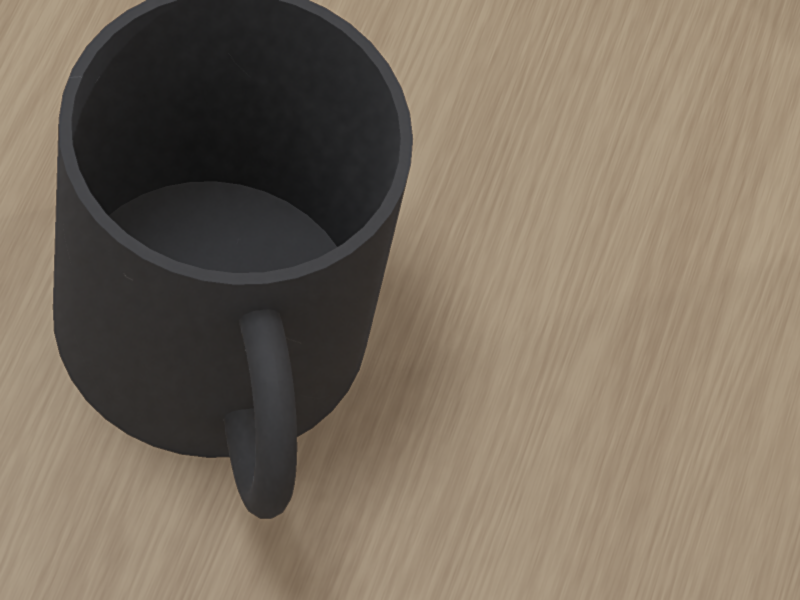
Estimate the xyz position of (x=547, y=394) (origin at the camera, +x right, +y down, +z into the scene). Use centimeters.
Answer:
(3.9, 2.5, 73.8)

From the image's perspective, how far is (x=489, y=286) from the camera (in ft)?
2.466

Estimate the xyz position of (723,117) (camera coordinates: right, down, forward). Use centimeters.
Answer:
(9.2, -5.2, 78.8)

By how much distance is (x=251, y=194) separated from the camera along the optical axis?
29.59 inches

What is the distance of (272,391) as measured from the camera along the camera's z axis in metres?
0.639

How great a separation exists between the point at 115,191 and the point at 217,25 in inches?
2.73

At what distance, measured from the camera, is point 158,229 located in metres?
0.743

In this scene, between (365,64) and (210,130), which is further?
(210,130)

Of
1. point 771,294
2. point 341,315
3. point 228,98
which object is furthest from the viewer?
point 771,294

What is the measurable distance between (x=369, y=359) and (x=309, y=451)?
0.032 metres

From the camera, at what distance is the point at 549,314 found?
750 mm

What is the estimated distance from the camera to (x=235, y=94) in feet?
2.342

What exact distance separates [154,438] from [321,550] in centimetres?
5.2

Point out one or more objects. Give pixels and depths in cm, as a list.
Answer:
- mug (232, 190): 75.1 cm

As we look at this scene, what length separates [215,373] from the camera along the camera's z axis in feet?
2.214

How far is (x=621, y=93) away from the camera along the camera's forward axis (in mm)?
787

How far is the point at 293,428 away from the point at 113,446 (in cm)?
8.8

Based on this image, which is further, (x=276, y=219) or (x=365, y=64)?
(x=276, y=219)
